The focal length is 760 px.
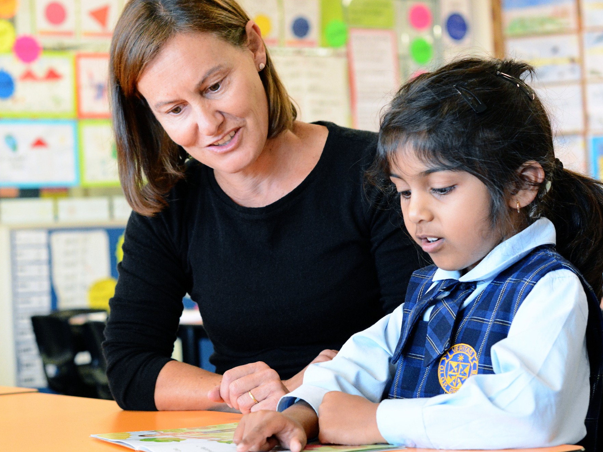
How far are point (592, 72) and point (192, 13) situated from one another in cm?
354

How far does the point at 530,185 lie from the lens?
106cm

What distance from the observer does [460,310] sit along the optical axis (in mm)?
996

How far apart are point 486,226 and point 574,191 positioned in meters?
0.18

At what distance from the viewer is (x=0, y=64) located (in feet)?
10.9

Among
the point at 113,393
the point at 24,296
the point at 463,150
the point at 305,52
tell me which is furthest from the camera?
the point at 305,52

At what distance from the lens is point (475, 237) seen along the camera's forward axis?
1.01 m

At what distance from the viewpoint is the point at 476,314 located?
0.97 m

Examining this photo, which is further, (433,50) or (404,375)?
(433,50)

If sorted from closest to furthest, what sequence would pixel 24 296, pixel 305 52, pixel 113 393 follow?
pixel 113 393
pixel 24 296
pixel 305 52

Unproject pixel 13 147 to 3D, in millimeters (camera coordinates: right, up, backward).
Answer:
(-1272, 347, -3348)

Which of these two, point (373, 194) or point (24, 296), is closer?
point (373, 194)

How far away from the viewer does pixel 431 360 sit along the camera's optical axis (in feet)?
3.26

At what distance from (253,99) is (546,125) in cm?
50

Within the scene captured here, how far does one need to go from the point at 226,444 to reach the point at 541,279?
1.35ft

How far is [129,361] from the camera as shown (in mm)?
1373

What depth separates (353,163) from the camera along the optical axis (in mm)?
1440

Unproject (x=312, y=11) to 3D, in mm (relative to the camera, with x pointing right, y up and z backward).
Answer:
(58, 1133, -4034)

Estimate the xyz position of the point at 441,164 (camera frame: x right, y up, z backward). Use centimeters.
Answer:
(18, 8, -101)

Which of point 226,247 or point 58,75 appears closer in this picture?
point 226,247

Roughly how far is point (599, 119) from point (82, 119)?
9.13ft

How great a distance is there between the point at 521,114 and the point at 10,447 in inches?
31.6

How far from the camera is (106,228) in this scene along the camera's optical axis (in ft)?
11.5
